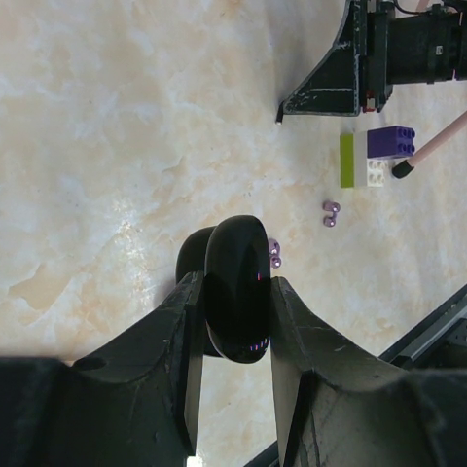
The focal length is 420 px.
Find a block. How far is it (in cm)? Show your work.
Position in the image: (390, 141)
Edges: (366, 142), (413, 142)
Size in pixels = 413 - 366 = 47 px
Actual size ≈ 5.0 cm
Distance from the camera = focal length · actual size / size in pixels = 420 · 5.0 / 47 = 44.7 cm
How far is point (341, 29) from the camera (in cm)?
37.1
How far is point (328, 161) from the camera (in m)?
0.499
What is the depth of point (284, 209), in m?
0.454
